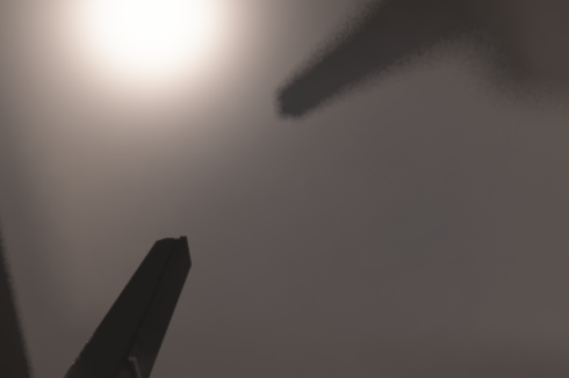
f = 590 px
### I'd like the distance from the camera to the bin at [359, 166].
(A) 9 centimetres
(B) 5 centimetres
(C) 16 centimetres
(D) 3 centimetres
C

### Within 5 centimetres, is the end effector aimed at the surface at [137, 216]?
(A) Yes
(B) No
B

### Estimate how far from the lens the surface at [137, 216] is.
(A) 17 centimetres
(B) 11 centimetres
A

